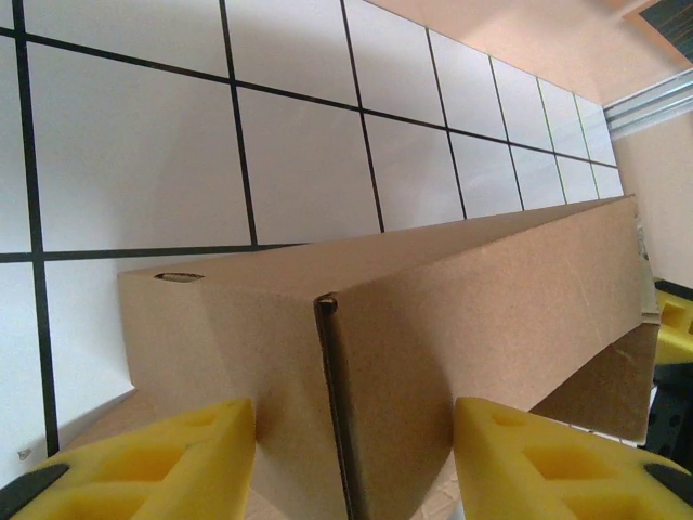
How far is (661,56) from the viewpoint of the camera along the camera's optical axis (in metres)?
0.512

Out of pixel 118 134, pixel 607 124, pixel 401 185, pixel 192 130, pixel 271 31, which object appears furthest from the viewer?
pixel 607 124

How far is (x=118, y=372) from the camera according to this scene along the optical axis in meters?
0.187

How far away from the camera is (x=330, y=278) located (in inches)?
3.59

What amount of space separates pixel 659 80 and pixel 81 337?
0.725 metres

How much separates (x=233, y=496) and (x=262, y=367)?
25mm

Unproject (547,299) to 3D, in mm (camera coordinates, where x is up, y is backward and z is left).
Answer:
(-11, -130, -62)

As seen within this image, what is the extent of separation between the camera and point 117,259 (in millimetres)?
195

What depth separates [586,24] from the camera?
0.422 metres

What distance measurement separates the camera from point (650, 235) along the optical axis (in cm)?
62.4

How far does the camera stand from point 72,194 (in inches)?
7.44

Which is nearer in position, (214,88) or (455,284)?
(455,284)

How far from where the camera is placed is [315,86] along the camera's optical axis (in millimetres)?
289

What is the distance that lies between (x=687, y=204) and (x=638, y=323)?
0.552 m

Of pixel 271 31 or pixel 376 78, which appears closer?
pixel 271 31

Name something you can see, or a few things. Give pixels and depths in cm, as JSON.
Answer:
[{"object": "box", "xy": [433, 314], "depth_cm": 9.3}]

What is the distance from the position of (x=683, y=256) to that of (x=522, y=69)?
0.361 meters

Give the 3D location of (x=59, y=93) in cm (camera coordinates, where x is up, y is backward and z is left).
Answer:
(7.7, -19.3, 13.0)
